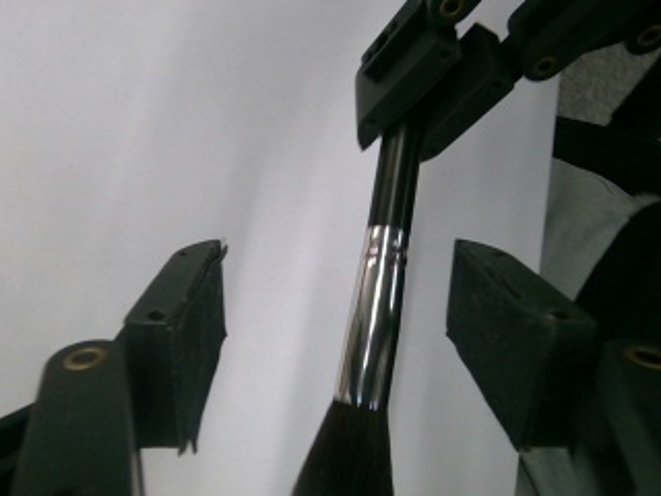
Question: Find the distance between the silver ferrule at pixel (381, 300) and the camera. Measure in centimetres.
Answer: 11.6 cm

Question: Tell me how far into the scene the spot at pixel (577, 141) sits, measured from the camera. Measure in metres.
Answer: 0.420 m

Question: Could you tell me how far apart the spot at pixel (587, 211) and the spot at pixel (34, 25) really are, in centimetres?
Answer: 38.6 cm

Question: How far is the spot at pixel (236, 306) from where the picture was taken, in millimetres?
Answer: 212 mm

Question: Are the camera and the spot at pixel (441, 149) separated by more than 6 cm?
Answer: Yes

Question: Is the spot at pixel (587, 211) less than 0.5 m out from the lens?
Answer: Yes

